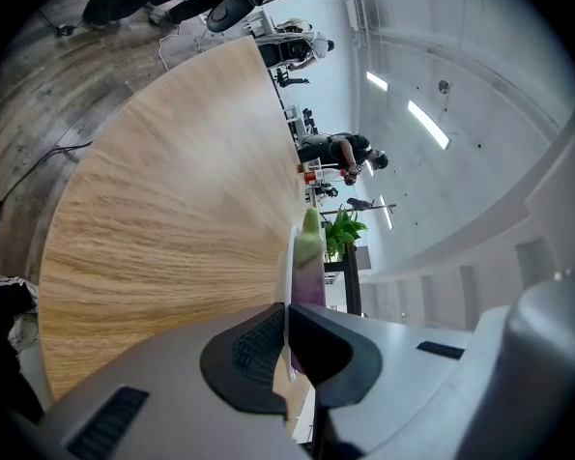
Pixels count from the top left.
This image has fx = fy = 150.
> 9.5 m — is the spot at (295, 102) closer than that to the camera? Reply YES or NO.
YES
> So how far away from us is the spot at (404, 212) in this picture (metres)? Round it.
Its depth is about 3.9 m.
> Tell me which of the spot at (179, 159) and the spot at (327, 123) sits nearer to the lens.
That would be the spot at (179, 159).
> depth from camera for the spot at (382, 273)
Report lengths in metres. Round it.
Depth: 3.1 m.
